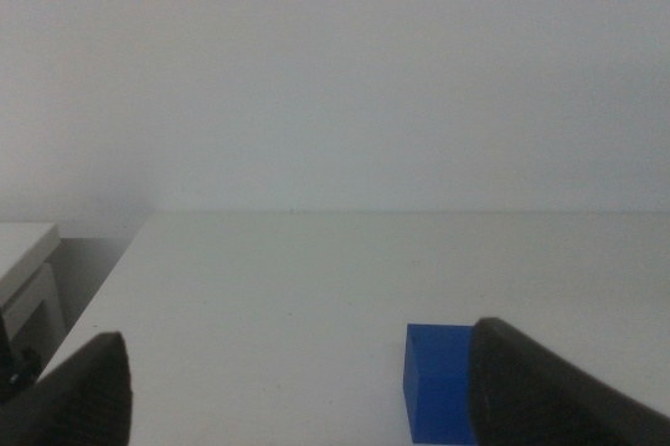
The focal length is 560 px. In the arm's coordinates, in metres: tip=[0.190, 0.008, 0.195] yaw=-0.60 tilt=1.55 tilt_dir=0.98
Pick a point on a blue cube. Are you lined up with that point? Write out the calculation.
Blue cube: at (438, 342)
Going straight down, the gripper lands: below the image
Error right in the image: about 0.082 m
Error up in the image: about 0.181 m
Image right, in the arm's axes = (cos(yaw), sin(yaw)) = (cos(-0.60), sin(-0.60)) = (0.825, -0.565)
Image up, in the arm's axes = (-sin(yaw), cos(yaw)) = (0.565, 0.825)
Move = error right * image right + error up * image up = 0.082 * (0.825, -0.565) + 0.181 * (0.565, 0.825) = (0.170, 0.103) m
Goal = tip + move = (0.190, 0.008) + (0.170, 0.103) = (0.360, 0.111) m
Length of the move = sqrt(0.170^2 + 0.103^2) = 0.199 m
Lined up (within 0.02 m)? 0.199 >= 0.02, so no
